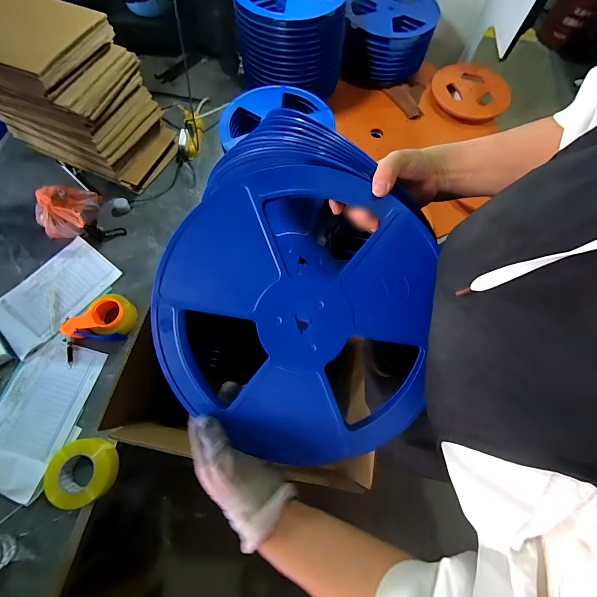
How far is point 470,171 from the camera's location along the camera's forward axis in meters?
0.341

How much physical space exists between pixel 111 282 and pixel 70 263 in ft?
0.500

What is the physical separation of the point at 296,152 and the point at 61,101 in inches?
30.35

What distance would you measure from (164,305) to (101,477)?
1.979 feet

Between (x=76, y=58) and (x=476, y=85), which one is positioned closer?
(x=76, y=58)

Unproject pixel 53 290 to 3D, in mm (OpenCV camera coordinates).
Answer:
(-710, -21, 881)

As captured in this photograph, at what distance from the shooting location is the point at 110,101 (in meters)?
0.837

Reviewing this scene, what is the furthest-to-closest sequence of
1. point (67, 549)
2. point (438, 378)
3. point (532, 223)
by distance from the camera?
point (67, 549), point (438, 378), point (532, 223)

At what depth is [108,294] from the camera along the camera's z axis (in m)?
0.830

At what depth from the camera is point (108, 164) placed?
88.8 cm

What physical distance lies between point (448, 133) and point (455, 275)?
1.042m

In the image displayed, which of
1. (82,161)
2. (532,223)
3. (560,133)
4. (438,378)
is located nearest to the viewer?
(532,223)

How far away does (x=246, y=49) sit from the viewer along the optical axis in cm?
92.0

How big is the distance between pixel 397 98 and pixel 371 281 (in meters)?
1.056

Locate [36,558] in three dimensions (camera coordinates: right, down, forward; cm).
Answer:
(-57.3, 56.8, 66.5)

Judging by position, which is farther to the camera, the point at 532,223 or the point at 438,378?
the point at 438,378

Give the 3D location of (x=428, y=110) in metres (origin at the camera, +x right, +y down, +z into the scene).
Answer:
(0.451, -0.651, 1.048)

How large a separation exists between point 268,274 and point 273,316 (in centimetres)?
4.6

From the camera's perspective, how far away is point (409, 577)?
26.6 centimetres

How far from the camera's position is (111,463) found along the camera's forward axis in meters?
0.710

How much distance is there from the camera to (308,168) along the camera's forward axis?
12.17 inches

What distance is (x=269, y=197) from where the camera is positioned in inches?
12.18

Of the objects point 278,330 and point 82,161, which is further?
point 82,161
